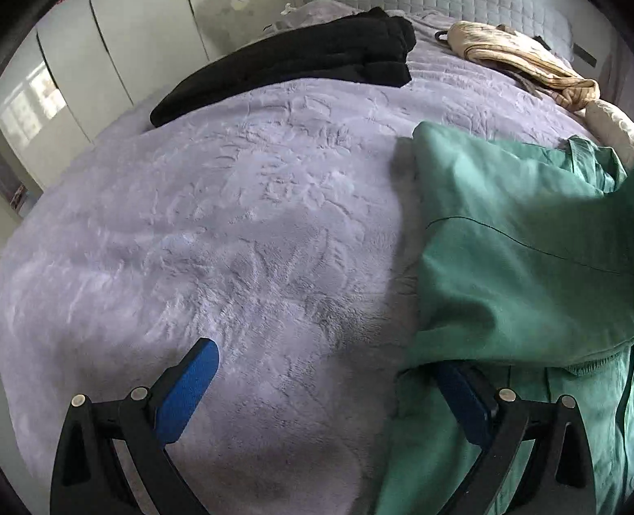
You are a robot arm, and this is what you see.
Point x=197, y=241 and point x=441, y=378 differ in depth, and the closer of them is point x=441, y=378.
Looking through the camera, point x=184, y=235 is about 165 millimeters away.
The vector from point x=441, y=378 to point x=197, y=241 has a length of 166 millimeters.
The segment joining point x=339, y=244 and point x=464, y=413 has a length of 113 millimeters.
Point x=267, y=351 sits 118 millimeters from the camera.
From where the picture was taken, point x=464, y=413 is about 66 millimeters away.
